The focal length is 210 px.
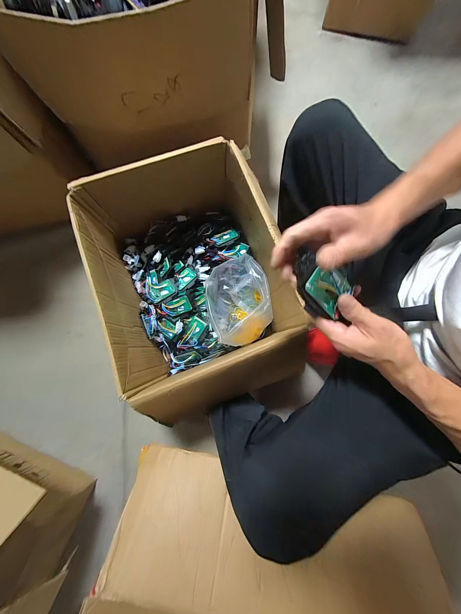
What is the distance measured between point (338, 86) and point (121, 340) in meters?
1.524

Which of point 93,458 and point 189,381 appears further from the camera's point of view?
point 93,458

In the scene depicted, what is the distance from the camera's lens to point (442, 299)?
287 millimetres

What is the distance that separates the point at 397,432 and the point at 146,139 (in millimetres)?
945

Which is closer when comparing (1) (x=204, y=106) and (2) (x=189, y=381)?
(2) (x=189, y=381)

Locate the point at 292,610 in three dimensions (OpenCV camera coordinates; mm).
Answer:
(99, 485, 338)

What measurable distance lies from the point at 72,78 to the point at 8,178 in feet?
2.048

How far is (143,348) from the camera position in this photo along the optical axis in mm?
586

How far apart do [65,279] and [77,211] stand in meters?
0.524

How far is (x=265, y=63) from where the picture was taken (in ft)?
3.344

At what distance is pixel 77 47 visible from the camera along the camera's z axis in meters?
0.445

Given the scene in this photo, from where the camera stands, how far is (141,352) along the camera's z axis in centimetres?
56.6

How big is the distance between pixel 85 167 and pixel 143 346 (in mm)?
611

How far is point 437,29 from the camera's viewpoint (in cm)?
109.2

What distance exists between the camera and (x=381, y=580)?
37.2cm

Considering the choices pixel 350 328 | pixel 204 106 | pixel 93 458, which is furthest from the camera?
pixel 93 458

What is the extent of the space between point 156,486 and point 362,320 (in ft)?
1.489

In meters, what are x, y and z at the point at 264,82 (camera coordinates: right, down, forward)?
(0.163, -1.065, 1.003)

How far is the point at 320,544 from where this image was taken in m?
0.240

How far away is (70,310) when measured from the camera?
892 mm

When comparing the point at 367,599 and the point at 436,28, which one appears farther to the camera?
the point at 436,28

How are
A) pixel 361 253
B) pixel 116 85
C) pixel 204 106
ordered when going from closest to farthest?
1. pixel 361 253
2. pixel 116 85
3. pixel 204 106

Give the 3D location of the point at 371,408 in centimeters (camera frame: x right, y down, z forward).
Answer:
(22.2, 16.0, 33.1)
